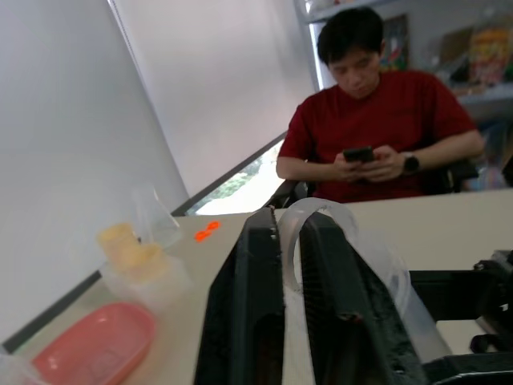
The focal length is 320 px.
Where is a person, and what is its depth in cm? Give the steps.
Pixel: (377, 120)
Endpoints: (304, 181), (420, 71)
Apparent span = √((420 − 304)² + (181 − 71)²) = 160 px
Actual span ≈ 51.0 cm
Depth = focal length × actual span / apparent span = 320 × 51.0 / 160 = 102.0 cm
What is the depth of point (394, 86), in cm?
98.8
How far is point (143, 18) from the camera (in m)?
0.896
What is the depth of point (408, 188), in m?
0.935
